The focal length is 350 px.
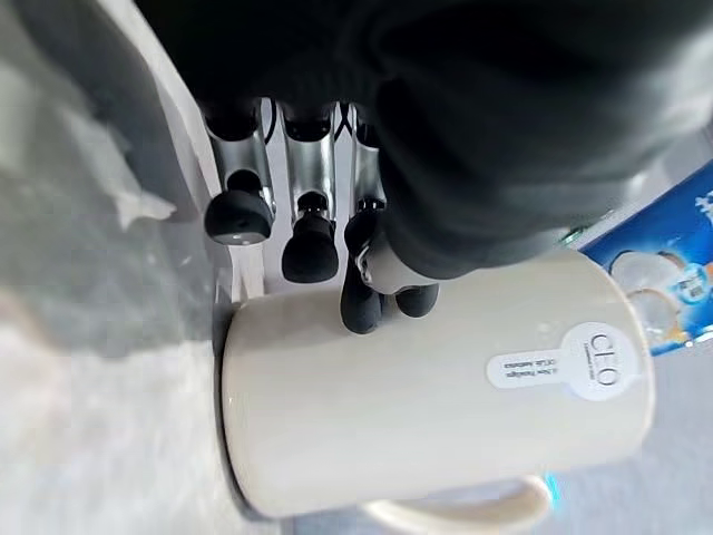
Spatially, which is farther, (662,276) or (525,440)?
(662,276)

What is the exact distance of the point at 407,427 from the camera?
124 mm

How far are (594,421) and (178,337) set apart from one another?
143 millimetres

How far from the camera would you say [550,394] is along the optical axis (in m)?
0.125

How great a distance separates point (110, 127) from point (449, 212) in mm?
74

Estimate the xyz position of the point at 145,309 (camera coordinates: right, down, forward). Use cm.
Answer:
(-5.0, 0.5, 8.1)

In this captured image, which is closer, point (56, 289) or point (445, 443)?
point (56, 289)

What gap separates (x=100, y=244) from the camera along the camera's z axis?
6.7 centimetres

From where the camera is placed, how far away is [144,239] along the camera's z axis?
0.277 feet

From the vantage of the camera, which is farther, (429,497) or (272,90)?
(429,497)

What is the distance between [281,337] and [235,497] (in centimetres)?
6.1

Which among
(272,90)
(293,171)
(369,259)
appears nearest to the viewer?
(272,90)

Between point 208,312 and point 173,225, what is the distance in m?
0.036

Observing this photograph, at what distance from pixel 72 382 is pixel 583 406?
0.480ft

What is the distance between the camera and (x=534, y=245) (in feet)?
0.220

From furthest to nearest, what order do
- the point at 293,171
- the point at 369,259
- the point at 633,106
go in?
the point at 293,171, the point at 369,259, the point at 633,106

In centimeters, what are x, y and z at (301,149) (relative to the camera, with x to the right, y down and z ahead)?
(-2.4, -5.5, 13.8)

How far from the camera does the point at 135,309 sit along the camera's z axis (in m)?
0.077

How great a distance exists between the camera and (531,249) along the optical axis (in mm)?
68

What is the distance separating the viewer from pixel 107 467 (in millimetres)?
61

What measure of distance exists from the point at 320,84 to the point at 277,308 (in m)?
0.094

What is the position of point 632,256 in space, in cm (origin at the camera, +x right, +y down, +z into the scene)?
(14.2, -1.7, 18.1)

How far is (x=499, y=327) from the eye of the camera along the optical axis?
131 millimetres
